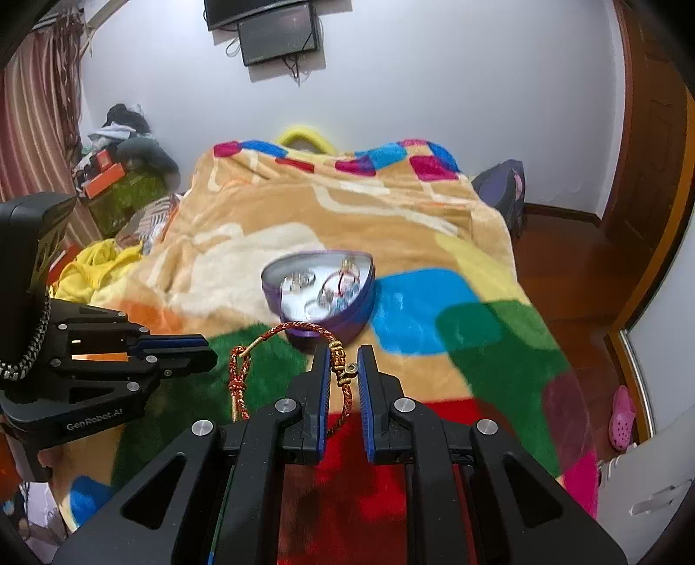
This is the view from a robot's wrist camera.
1. Work out how far the spot at (549, 319) is from the camera's viewpoint.
Approximately 835 millimetres
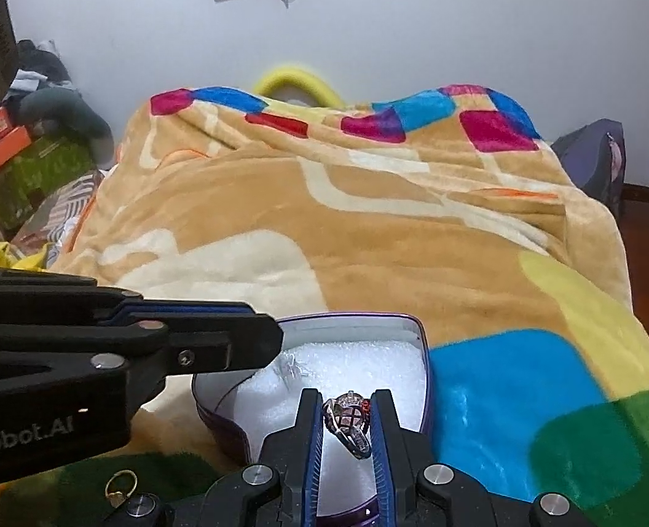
2. Work out how far the spot at (375, 86) is from the camera's viewpoint.
Approximately 1262 millimetres
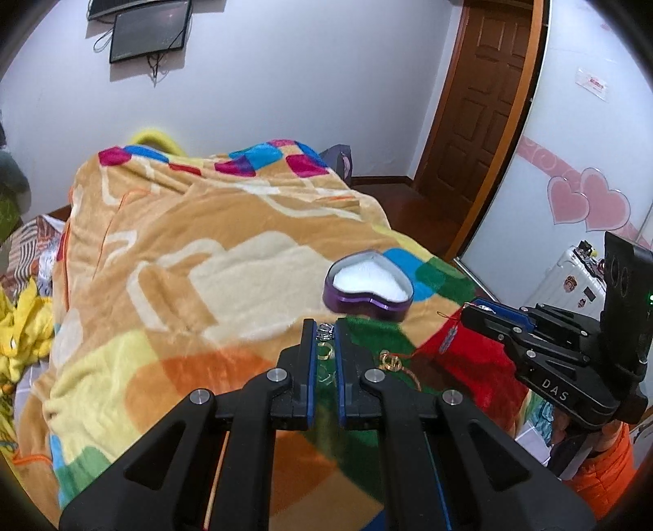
3. Work out how far the spot at (326, 126) is from the camera's viewpoint.
Approximately 1483 millimetres
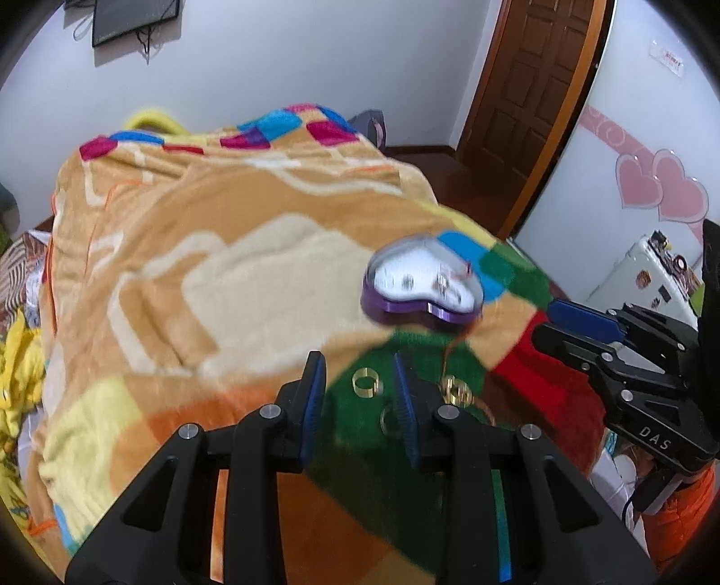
4. Work out how far the spot at (405, 187) is from the camera's viewpoint.
Approximately 519 millimetres
